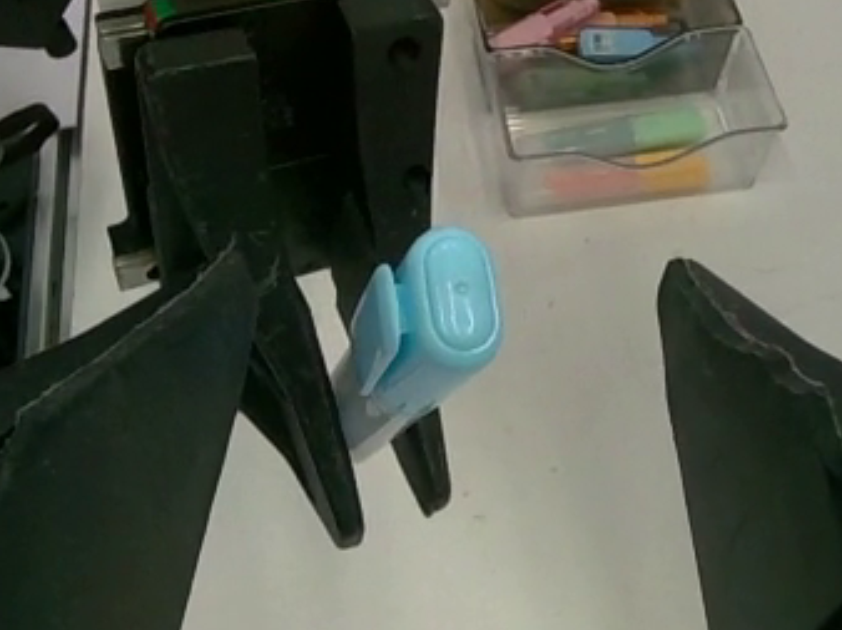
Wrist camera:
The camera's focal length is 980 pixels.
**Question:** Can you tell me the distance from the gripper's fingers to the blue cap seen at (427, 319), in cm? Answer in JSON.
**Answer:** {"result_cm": 0.7}

